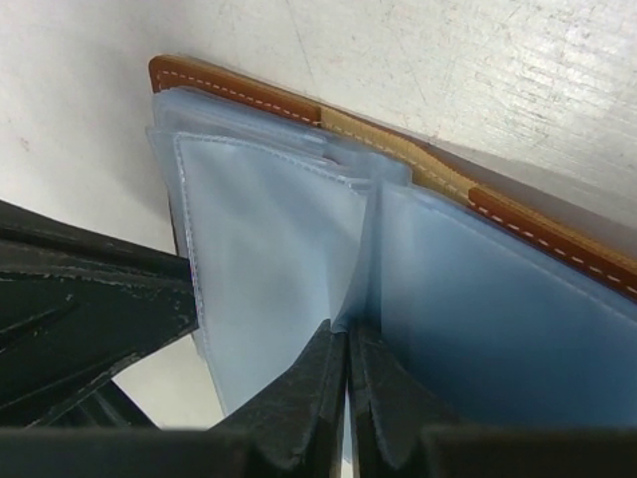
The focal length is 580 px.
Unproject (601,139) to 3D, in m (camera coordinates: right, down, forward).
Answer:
(0.044, -0.016, 0.088)

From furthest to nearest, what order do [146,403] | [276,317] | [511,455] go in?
[146,403]
[276,317]
[511,455]

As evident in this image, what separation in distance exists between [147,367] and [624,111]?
0.256 meters

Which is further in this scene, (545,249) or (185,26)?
(185,26)

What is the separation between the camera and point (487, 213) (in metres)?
0.107

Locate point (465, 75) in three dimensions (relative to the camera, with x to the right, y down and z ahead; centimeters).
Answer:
(2.6, -2.9, 10.1)

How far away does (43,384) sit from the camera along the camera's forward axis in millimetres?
154

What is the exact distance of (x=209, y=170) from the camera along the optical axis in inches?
5.76

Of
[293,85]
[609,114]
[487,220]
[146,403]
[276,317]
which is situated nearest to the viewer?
[609,114]

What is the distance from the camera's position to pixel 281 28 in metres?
0.128

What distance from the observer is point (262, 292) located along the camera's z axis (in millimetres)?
153

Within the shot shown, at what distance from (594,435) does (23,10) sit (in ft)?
0.777

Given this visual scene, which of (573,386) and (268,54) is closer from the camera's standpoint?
(573,386)

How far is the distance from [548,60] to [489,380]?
2.50 inches

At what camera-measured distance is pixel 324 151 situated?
12.6 centimetres

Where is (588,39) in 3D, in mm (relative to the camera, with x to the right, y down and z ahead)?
(40, -30, 84)

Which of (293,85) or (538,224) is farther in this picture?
(293,85)

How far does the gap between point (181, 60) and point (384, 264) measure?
0.079m

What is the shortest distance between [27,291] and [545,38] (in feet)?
0.396

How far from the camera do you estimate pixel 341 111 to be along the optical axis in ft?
0.411

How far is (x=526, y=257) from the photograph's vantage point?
102 mm

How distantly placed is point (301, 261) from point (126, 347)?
58mm

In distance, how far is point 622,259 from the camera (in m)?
0.092
